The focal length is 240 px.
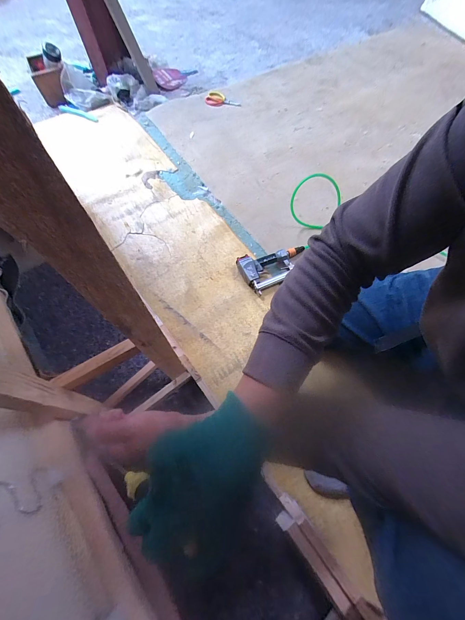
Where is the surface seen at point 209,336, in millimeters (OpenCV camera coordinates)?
(-69, 79, 733)

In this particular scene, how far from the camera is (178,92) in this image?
1.26 metres

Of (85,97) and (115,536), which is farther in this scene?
(85,97)

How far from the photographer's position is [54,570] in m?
0.25

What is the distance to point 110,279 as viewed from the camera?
9.08 inches

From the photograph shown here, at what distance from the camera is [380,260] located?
0.850 feet

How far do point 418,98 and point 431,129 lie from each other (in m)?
1.47

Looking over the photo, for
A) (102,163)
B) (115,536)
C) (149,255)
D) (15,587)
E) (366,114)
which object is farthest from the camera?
(366,114)

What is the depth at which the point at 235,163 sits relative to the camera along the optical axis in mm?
1020

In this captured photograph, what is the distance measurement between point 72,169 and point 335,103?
124.1 cm

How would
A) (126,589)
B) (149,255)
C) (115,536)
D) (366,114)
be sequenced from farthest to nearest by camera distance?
1. (366,114)
2. (149,255)
3. (115,536)
4. (126,589)

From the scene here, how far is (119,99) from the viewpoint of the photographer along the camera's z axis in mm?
1167

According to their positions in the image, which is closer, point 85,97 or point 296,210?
point 296,210

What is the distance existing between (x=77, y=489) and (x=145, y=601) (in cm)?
15.0

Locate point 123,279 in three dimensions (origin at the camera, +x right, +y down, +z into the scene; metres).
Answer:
(-0.109, -0.031, 0.243)

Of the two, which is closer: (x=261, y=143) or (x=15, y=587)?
(x=15, y=587)

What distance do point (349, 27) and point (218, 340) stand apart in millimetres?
1986

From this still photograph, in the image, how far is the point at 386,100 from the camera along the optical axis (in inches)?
45.63

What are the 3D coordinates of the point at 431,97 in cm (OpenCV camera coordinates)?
(95.5, -101.9, 116.4)

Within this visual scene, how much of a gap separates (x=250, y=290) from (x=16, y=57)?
6.270 ft

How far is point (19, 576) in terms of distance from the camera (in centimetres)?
22.7

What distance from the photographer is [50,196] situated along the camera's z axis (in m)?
0.15

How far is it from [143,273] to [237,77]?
1223mm
